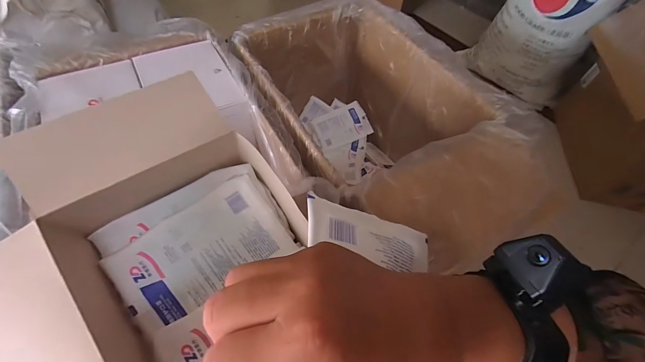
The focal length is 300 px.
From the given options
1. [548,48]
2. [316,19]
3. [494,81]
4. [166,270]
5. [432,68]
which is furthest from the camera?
[494,81]

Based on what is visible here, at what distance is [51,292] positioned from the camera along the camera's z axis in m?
0.240

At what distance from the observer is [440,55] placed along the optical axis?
77.9cm

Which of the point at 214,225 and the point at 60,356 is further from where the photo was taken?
the point at 214,225

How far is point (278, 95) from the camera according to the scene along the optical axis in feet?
2.204

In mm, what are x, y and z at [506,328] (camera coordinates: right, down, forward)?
(106, 85, 172)

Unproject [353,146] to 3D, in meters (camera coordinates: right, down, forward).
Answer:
(0.111, -0.126, 1.075)

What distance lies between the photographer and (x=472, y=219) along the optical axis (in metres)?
0.532

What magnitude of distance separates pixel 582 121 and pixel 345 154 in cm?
113.9

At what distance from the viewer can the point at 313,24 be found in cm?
86.9

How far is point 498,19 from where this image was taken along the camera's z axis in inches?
60.23

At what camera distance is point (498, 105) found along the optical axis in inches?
26.38

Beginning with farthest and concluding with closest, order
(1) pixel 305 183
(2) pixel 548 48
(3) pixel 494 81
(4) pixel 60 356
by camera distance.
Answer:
(3) pixel 494 81 → (2) pixel 548 48 → (1) pixel 305 183 → (4) pixel 60 356

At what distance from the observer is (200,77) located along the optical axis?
2.373ft

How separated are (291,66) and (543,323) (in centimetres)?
92.5

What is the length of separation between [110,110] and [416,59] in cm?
77.4

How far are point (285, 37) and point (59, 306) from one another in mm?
793

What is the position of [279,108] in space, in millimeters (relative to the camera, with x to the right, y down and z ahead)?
(-95, -159, 657)

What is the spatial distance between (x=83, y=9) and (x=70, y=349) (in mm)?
1059

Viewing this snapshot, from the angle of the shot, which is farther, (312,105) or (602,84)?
(602,84)

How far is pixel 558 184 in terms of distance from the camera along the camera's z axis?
1.487m

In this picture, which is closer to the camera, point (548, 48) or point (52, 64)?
point (52, 64)

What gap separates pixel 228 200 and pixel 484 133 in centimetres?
53.1
